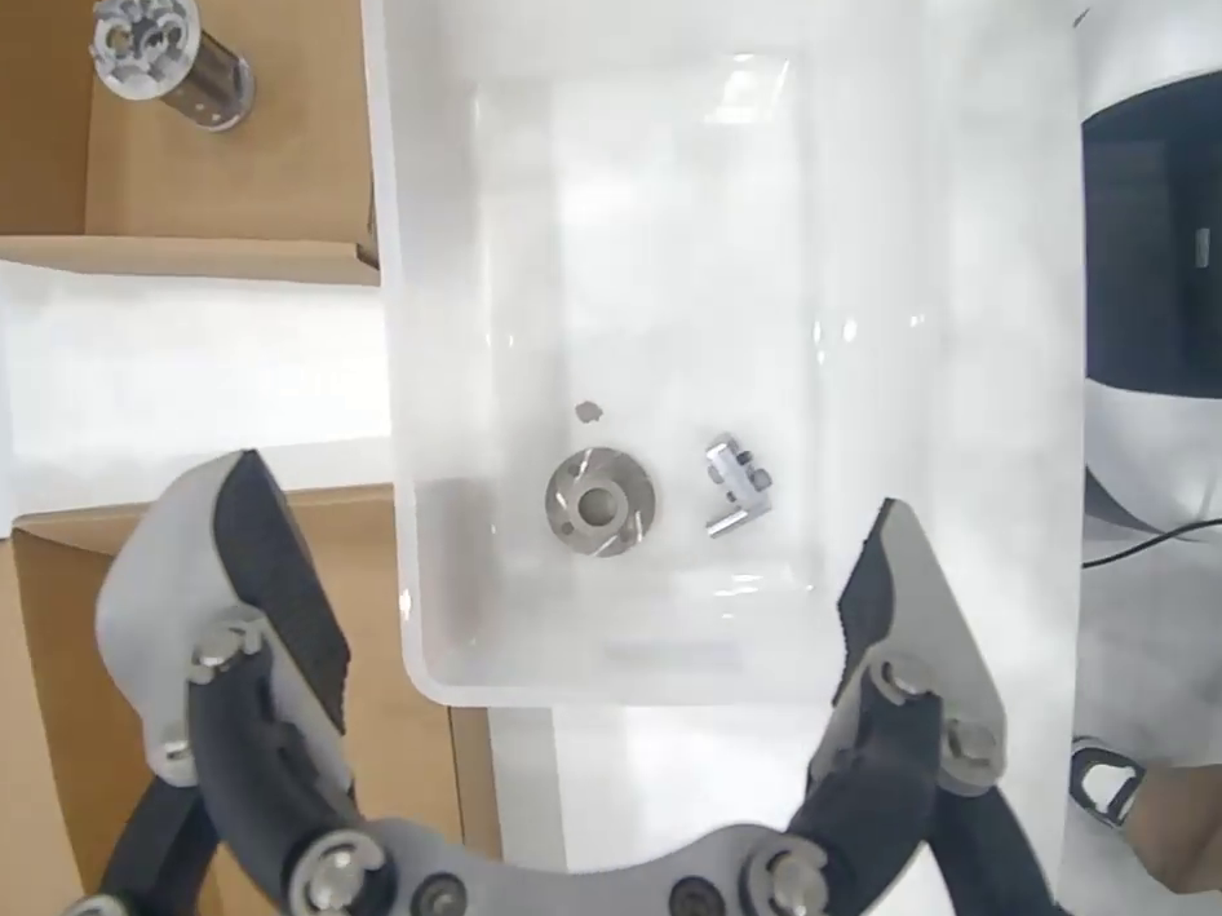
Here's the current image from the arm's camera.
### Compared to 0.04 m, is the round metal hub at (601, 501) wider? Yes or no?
Yes.

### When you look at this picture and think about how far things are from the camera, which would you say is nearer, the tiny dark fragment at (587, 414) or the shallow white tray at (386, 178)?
The shallow white tray.

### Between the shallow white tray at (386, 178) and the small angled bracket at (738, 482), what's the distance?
0.207 m.

